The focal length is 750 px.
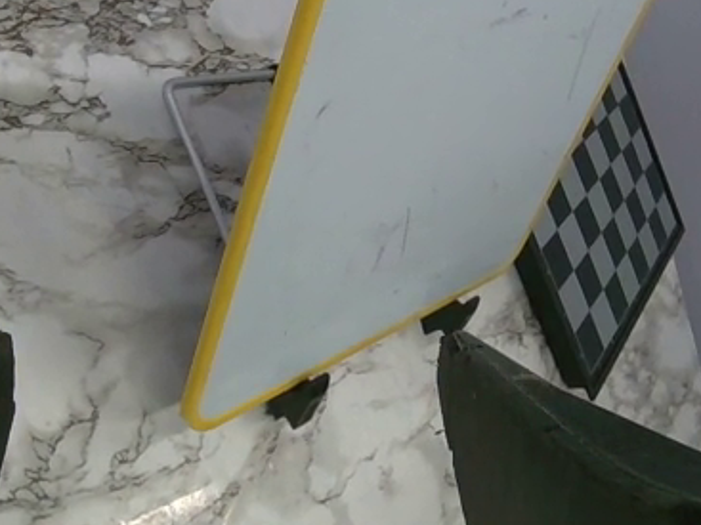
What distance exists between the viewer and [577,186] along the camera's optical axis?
0.634 m

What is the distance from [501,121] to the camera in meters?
0.364

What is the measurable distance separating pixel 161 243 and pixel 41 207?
0.197ft

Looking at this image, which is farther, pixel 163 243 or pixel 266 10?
pixel 266 10

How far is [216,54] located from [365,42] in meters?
0.166

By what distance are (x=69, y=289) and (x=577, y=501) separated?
0.249 metres

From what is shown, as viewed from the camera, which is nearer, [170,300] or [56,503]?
[56,503]

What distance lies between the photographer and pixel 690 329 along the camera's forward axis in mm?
843

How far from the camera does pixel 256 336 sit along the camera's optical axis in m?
0.289

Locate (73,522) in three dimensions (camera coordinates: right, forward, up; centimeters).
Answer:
(-10.7, 27.9, -10.1)

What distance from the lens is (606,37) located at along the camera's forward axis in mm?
413

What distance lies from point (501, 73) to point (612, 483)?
0.273m

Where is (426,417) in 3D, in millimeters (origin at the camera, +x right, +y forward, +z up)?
(45, 461, -93)

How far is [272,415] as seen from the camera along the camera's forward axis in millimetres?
366

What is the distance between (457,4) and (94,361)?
0.643 feet

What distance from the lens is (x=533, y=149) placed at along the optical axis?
42.3 centimetres

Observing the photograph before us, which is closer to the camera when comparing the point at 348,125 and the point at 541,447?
the point at 541,447

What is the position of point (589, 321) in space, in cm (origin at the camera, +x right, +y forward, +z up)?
(18.3, 60.6, -4.6)

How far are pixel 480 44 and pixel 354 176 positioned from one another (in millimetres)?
76

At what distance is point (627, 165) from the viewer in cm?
72.7

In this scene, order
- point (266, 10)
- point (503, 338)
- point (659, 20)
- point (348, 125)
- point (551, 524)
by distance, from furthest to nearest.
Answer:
point (659, 20), point (503, 338), point (266, 10), point (348, 125), point (551, 524)

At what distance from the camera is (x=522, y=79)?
354 millimetres

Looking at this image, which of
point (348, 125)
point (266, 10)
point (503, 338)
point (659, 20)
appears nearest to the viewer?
point (348, 125)
